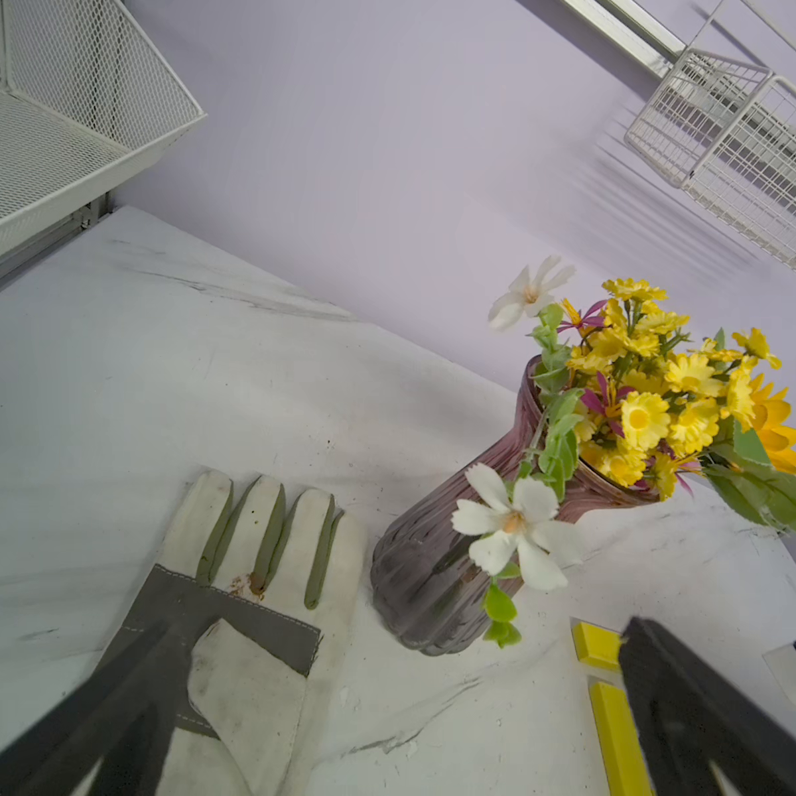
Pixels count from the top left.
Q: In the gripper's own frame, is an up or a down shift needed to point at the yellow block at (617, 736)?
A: down
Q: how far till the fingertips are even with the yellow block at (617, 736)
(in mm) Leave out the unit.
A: 144
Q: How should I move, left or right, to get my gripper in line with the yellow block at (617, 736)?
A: right
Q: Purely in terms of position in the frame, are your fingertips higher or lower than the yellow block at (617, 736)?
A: higher
